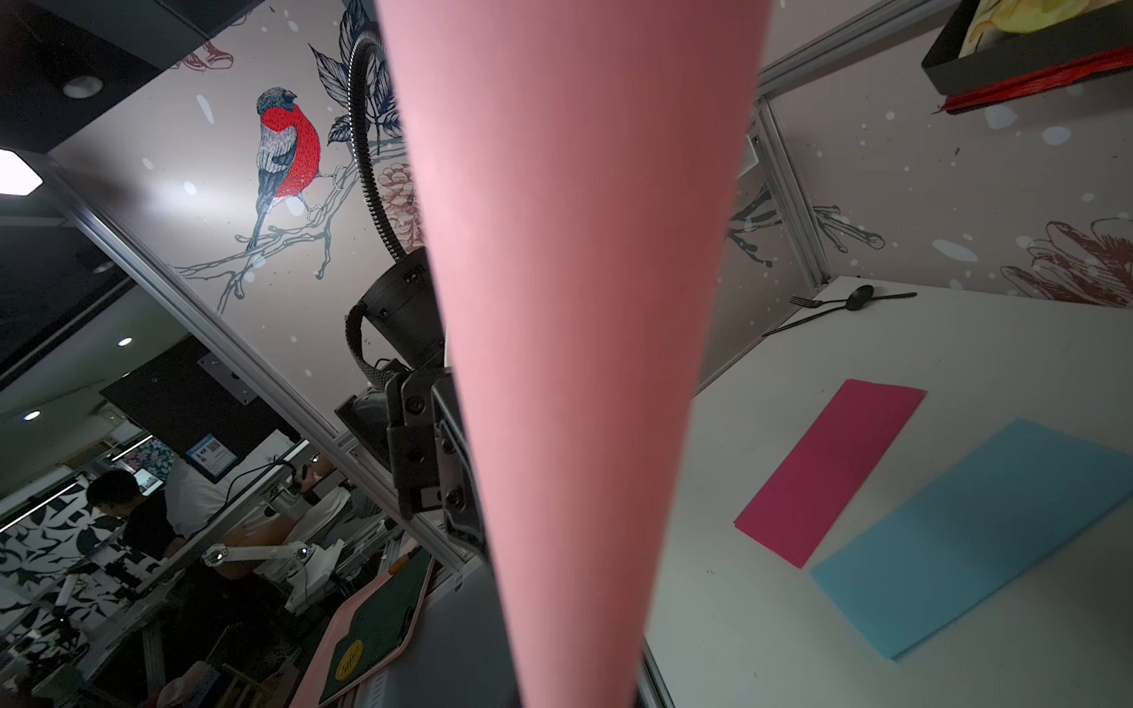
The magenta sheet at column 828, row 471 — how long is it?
I make the magenta sheet at column 828, row 471 about 11.6 in.
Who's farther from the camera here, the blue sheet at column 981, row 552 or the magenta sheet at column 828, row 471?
The magenta sheet.
